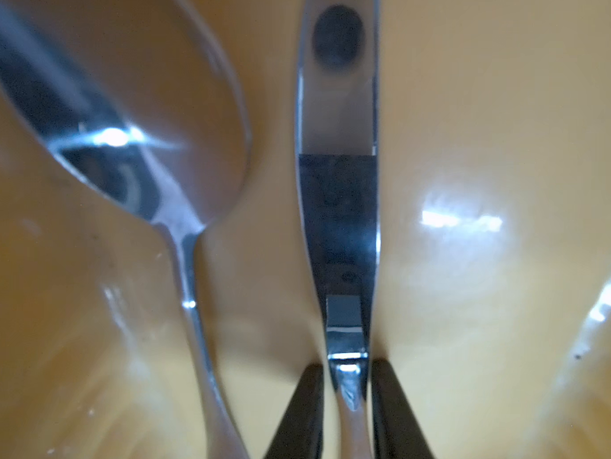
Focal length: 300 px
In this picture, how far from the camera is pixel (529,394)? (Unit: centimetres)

Its depth is about 9.9 cm.

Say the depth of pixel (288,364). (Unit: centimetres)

9.4 cm, roughly.

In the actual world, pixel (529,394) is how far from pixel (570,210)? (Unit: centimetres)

I get 7.1 cm.

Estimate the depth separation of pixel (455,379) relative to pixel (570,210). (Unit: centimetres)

That's about 3.4 cm.

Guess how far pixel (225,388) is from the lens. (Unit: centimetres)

The depth is 10.2 cm.

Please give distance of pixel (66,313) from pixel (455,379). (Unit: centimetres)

Roughly 10.8 cm.

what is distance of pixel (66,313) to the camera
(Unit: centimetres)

7.6 cm, roughly.

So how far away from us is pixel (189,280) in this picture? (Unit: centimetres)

7.8 cm.

